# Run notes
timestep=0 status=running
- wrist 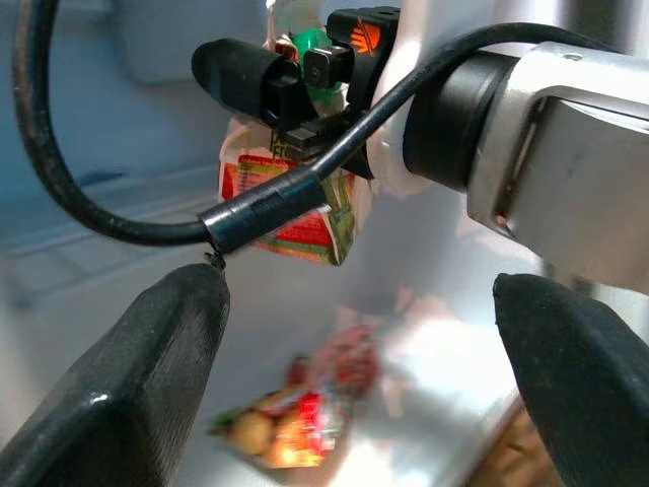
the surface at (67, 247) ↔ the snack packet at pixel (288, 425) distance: 17.3 centimetres
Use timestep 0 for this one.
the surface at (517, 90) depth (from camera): 10.1 centimetres
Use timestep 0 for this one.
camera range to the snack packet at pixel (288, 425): 27.0 centimetres
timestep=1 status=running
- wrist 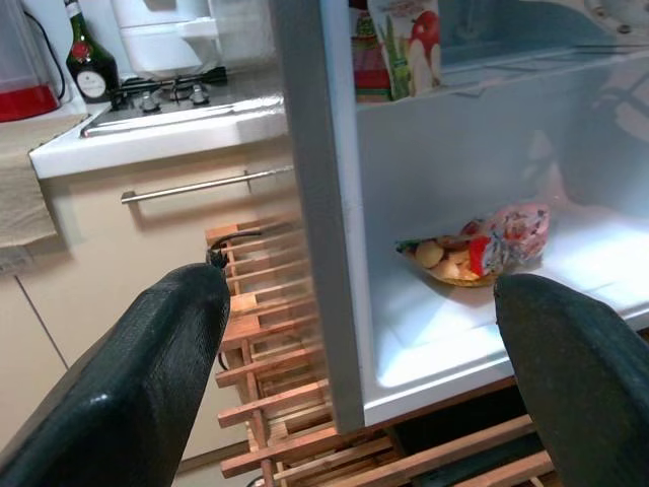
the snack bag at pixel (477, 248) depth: 36.1 centimetres
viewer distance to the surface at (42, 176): 54.9 centimetres
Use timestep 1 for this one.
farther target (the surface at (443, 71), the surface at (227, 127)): The surface at (227, 127)
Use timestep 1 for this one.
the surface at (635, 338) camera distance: 6.7 centimetres
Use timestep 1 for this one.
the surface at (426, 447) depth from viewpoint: 32.3 centimetres
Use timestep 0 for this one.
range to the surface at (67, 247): 22.3 centimetres
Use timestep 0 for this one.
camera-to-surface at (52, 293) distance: 17.4 centimetres
